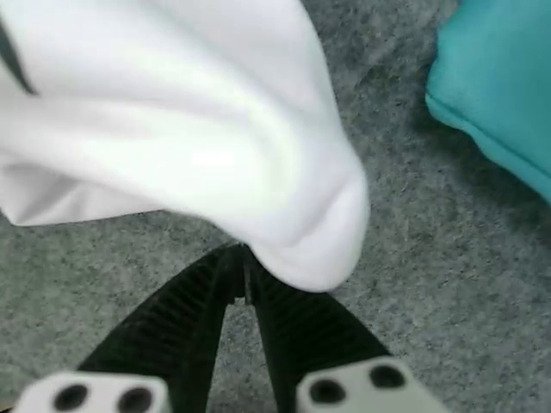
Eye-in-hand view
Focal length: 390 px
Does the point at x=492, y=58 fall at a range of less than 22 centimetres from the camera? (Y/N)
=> Y
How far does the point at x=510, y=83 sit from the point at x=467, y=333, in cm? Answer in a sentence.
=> The distance from the point at x=467, y=333 to the point at x=510, y=83 is 11.1 centimetres.
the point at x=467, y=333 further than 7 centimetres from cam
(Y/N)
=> Y
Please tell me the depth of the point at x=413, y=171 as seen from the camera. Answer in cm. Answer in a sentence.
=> In this image, the depth of the point at x=413, y=171 is roughly 14.4 centimetres.
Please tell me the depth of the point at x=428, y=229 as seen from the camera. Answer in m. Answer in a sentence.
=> The point at x=428, y=229 has a depth from the camera of 0.154 metres.
